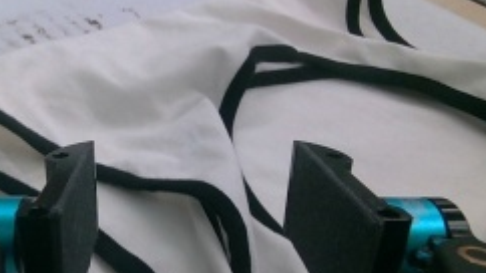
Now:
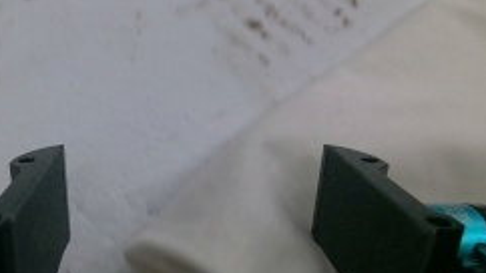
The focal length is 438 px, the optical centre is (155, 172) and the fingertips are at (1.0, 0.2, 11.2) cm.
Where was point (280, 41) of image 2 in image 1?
[41, 44]
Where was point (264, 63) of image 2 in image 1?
[27, 53]
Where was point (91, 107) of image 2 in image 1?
out of view
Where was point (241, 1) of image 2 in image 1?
[23, 26]
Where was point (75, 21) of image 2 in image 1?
out of view
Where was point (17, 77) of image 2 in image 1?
out of view
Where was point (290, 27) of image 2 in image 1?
[51, 38]
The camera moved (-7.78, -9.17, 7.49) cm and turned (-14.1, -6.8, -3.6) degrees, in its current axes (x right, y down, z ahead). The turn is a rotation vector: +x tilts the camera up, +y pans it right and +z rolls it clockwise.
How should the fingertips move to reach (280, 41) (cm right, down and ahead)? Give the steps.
In image 1: (41, 44)
Lens distortion: small
Without the rotation = (41, 44) rotated by (14.1, 6.8, 3.6) degrees = (98, -86)
Disparity in x = 98 - 280 = -182 px
Pixels from centre = 98 - 155 = -57 px
Depth = (focal length * move right - pixels from centre * move ahead) / disparity = (438 * (-7.78) - (-57) * 7.49) / (-182) = (-3407.64 - (-426.93)) / (-182) = -2980.71 / (-182) = 16.4 cm
Right of the camera = (x - centre x) * depth / focal length = (280 - 155) * 16.4 / 438 = 4.7 cm
Down from the camera = (y - centre y) * depth / focal length = (41 - 172) * 16.4 / 438 = -4.9 cm
Offset = (right, down, depth) - fingertips = (4.7, -4.9, 16.4) - (1.0, 0.2, 11.2) = (3.7, -5.1, 5.2) cm
Between the fingers? no
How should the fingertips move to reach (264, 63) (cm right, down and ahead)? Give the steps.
In image 1: (27, 53)
Lens distortion: small
Without the rotation = (27, 53) rotated by (14.1, 6.8, 3.6) degrees = (83, -76)
Disparity in x = 83 - 264 = -181 px
Pixels from centre = 83 - 155 = -72 px
Depth = (focal length * move right - pixels from centre * move ahead) / disparity = (438 * (-7.78) - (-72) * 7.49) / (-181) = (-3407.64 - (-539.28)) / (-181) = -2868.36 / (-181) = 15.8 cm
Right of the camera = (x - centre x) * depth / focal length = (264 - 155) * 15.8 / 438 = 3.9 cm
Down from the camera = (y - centre y) * depth / focal length = (63 - 172) * 15.8 / 438 = -3.9 cm
Offset = (right, down, depth) - fingertips = (3.9, -3.9, 15.8) - (1.0, 0.2, 11.2) = (2.9, -4.1, 4.6) cm
Between the fingers? no
